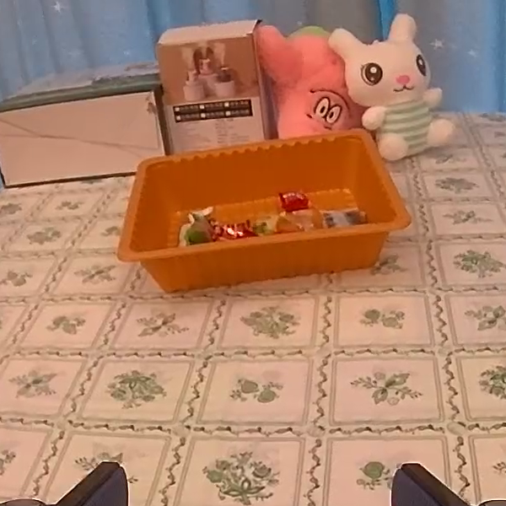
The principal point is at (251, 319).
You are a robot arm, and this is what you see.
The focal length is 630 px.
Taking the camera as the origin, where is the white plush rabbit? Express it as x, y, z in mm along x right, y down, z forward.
162, -321, 755

